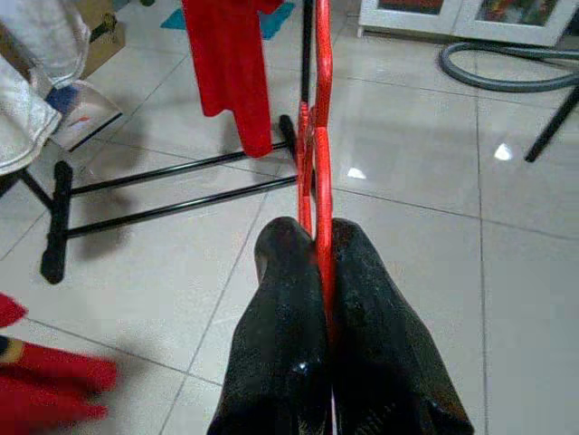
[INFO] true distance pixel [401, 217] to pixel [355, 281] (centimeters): 83.0
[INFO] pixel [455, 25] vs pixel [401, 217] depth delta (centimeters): 33.1
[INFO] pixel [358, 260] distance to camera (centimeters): 7.2
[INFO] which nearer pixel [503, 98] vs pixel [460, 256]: pixel [460, 256]
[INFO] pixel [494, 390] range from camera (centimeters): 63.1
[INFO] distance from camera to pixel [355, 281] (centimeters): 6.8
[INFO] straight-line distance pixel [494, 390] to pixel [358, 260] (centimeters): 72.4
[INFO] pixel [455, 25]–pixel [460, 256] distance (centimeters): 84.0
